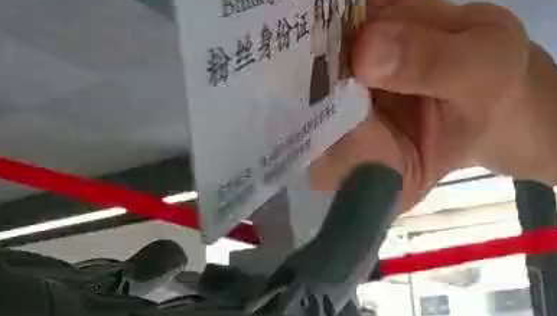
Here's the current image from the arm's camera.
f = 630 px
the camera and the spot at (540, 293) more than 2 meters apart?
Yes
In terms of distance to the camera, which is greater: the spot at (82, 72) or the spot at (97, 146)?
The spot at (97, 146)
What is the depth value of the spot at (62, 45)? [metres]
2.23 meters
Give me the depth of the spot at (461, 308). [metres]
3.66 meters
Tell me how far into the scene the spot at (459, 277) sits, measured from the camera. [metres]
3.71 meters
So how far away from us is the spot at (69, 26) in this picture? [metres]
2.12 meters
